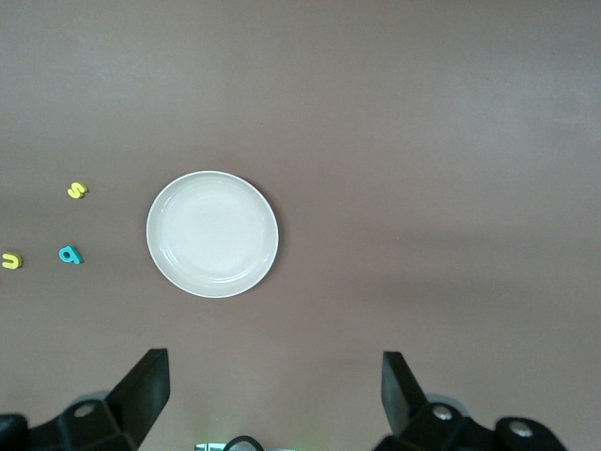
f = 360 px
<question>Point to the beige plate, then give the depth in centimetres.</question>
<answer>x=213, y=234, 57 centimetres</answer>
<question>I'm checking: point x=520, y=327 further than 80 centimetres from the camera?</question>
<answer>Nope</answer>
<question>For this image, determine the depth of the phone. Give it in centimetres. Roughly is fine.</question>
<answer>Not in view</answer>
